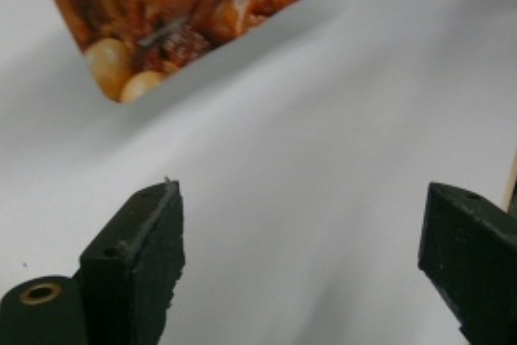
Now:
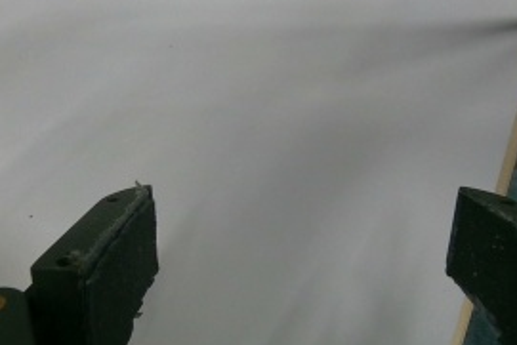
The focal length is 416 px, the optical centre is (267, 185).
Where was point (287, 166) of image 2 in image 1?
[284, 225]
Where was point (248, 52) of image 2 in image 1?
[246, 96]
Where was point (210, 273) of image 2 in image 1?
[209, 338]
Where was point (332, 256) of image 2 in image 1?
[328, 323]
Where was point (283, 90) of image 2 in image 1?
[281, 141]
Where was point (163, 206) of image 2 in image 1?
hidden
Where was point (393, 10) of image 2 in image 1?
[389, 60]
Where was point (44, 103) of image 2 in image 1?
[36, 140]
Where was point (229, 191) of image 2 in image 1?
[227, 249]
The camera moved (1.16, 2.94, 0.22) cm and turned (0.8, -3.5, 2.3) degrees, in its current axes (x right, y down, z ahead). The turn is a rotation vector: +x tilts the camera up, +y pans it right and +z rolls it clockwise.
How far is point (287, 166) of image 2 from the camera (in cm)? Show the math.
Match in image 1: (284, 225)
Lens distortion: small
With the camera's turn undone = (284, 225) rotated by (-0.8, 3.5, -2.3) degrees = (311, 230)
Shift in y = 230 - 166 = 64 px
Pixels from centre = 230 - 185 = 45 px
Depth = (focal length * move down - pixels from centre * move ahead) / shift = (416 * 2.94 - 45 * 0.22) / 64 = (1223.04 - 9.9) / 64 = 1213.14 / 64 = 19.0 cm
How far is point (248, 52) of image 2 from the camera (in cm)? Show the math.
Match in image 1: (246, 96)
Lens distortion: small
With the camera's turn undone = (246, 96) rotated by (-0.8, 3.5, -2.3) degrees = (268, 103)
Shift in y = 103 - 52 = 51 px
Pixels from centre = 103 - 185 = -82 px
Depth = (focal length * move down - pixels from centre * move ahead) / shift = (416 * 2.94 - (-82) * 0.22) / 51 = (1223.04 - (-18.04)) / 51 = 1241.08 / 51 = 24.3 cm
